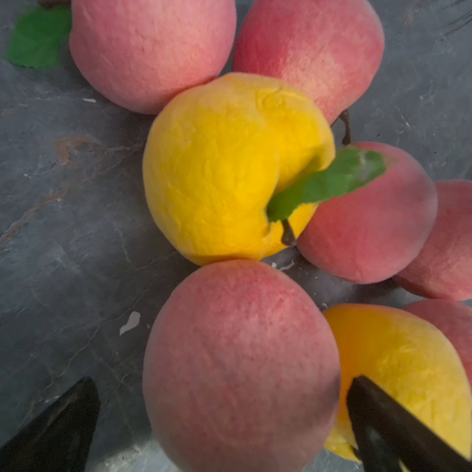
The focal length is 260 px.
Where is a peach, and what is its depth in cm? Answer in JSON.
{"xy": [241, 364], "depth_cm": 7.4}
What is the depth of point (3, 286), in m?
0.11
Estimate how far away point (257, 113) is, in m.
0.09
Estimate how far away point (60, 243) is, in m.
0.12
